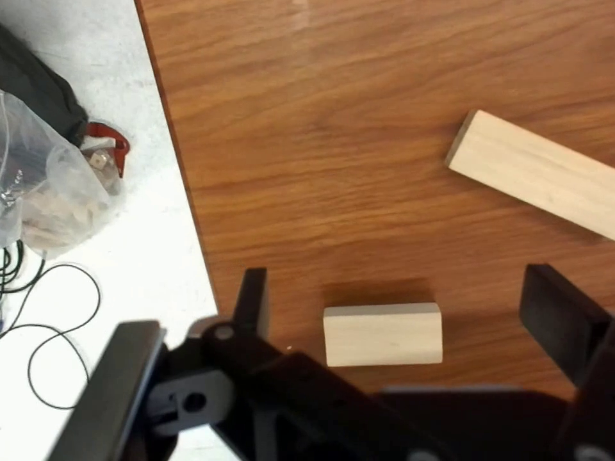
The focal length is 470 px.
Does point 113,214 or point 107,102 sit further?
point 113,214

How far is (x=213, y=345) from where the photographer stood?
0.357ft

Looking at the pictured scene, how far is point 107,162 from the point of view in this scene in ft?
3.290

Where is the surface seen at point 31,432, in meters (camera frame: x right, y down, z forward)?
(-0.721, 0.528, 1.245)

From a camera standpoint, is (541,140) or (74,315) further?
(74,315)

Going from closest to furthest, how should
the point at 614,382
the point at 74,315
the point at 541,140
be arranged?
the point at 614,382 → the point at 541,140 → the point at 74,315

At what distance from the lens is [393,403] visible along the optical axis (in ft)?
0.281

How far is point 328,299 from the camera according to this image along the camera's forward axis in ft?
0.863

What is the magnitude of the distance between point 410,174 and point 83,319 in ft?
3.611

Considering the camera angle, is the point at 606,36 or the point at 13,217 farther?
the point at 13,217

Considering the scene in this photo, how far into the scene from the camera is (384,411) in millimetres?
78

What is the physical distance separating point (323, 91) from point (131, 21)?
0.873 metres

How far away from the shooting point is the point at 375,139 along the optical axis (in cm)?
24.0

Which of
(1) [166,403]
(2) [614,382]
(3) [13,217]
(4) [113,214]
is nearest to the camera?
(2) [614,382]

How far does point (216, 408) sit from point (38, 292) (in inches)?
46.83

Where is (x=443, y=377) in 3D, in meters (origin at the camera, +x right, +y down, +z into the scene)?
(0.079, 0.085, 0.269)

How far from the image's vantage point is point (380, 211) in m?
0.248

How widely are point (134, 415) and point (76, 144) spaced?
1.034 metres

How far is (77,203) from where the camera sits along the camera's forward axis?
95.7 centimetres

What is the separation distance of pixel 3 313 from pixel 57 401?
10.25 inches

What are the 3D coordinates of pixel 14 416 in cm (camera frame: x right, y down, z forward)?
(-75.7, 48.2, 123.4)

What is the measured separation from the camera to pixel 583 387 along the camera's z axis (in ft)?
0.283

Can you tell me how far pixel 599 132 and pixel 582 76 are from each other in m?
0.029
